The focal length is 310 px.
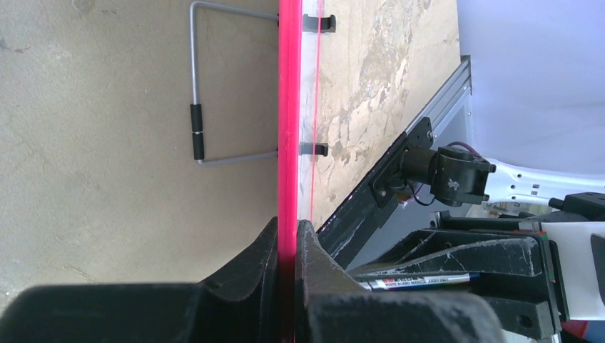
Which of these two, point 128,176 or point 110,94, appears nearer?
point 110,94

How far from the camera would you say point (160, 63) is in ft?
0.870

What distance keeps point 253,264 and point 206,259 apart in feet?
0.927

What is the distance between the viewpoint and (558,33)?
21.20 inches

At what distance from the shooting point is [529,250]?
0.590 ft

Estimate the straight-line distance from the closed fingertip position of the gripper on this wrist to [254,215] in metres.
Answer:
0.238

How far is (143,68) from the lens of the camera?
257 mm

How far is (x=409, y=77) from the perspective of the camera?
0.539 meters

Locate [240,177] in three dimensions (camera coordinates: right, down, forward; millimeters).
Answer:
(-76, 4, 350)

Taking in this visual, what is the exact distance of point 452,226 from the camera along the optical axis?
249mm

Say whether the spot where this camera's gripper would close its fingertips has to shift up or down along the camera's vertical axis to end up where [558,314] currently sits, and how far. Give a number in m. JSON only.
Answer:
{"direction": "down", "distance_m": 0.059}

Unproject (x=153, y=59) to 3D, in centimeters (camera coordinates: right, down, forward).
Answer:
(-13.2, -9.8, 26.0)

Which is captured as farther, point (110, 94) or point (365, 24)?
point (365, 24)

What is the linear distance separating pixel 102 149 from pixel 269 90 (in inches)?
6.92

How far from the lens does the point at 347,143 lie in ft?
1.531

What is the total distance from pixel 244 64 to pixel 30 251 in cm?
24.4

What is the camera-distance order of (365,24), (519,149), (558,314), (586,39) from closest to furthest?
(558,314)
(365,24)
(586,39)
(519,149)

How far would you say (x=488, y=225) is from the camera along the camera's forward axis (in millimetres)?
225

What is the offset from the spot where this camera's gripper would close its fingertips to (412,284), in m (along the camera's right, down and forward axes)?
(0.082, 0.054, 0.068)

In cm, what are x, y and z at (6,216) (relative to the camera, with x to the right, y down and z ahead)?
(-21.9, 3.1, 22.1)

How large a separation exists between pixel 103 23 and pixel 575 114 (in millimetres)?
787

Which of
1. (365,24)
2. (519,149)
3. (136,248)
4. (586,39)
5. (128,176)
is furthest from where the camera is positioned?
(519,149)

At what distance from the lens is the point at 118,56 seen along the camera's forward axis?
24.3 cm

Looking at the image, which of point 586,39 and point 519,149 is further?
point 519,149

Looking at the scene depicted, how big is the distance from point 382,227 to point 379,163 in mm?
142

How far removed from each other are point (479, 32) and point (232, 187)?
596mm

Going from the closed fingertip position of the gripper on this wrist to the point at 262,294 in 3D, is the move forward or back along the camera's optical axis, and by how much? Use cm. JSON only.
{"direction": "back", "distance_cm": 7.7}
